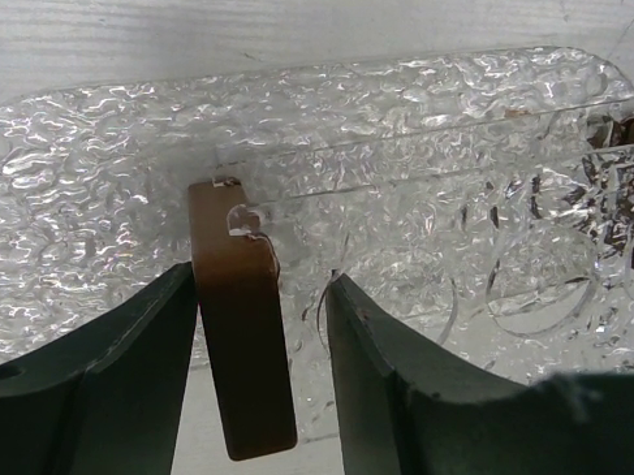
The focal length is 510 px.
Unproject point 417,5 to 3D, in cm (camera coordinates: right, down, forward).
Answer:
(3.6, -8.4, 18.6)

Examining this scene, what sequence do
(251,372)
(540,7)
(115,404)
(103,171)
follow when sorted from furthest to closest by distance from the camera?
(540,7) → (103,171) → (251,372) → (115,404)

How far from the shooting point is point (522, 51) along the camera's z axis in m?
0.202

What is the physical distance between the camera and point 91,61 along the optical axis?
6.44 inches

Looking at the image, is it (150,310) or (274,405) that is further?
(274,405)

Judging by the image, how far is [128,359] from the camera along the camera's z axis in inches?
3.35

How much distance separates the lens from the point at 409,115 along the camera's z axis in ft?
0.652

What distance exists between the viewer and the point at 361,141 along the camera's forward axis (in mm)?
197

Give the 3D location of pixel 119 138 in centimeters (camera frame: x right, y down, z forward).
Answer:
(-6.9, -3.5, 17.4)

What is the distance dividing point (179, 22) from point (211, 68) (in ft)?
0.060

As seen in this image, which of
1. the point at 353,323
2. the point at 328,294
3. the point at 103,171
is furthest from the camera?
the point at 103,171

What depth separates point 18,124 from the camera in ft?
0.538

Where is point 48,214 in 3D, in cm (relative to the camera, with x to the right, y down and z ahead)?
(-9.6, -0.8, 17.6)

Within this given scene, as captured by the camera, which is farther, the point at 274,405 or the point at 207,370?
the point at 207,370

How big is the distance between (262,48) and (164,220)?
72 millimetres

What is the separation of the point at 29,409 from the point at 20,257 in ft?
0.493

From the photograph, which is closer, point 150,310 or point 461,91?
point 150,310

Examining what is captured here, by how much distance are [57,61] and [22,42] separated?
0.012 meters

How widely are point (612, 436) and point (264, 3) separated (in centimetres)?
17.1

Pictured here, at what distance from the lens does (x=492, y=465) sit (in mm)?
44

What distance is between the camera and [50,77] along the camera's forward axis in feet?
0.531

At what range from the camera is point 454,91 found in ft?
0.657

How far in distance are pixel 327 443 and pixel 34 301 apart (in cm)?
14.7
